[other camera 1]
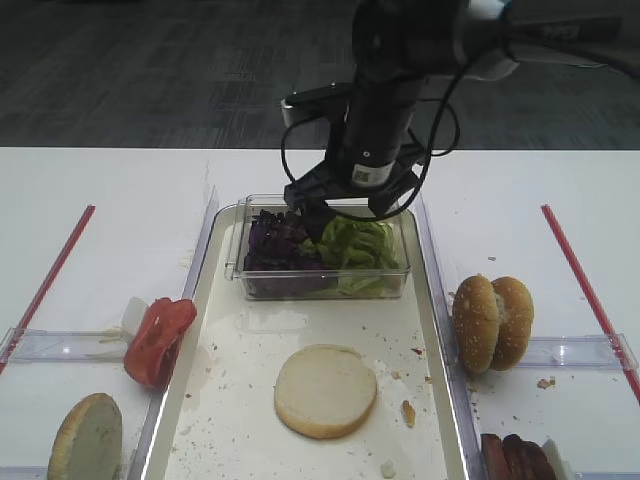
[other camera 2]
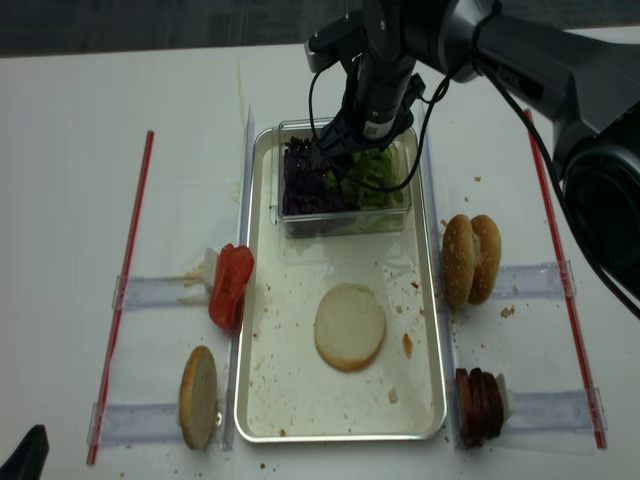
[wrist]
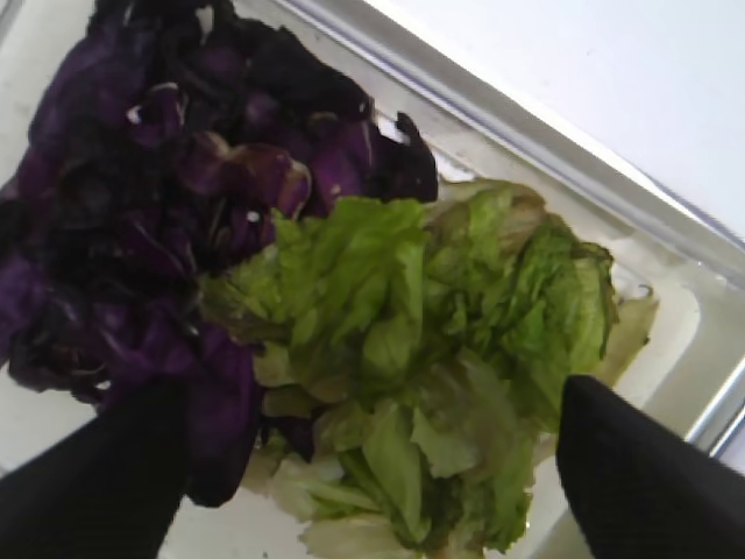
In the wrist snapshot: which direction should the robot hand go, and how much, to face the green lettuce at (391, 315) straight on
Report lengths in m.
right 0.004 meters, then up 0.010 meters
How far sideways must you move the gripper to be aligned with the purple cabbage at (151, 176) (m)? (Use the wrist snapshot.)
left 0.061 meters
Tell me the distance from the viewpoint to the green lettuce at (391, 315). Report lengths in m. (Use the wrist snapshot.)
0.142 meters
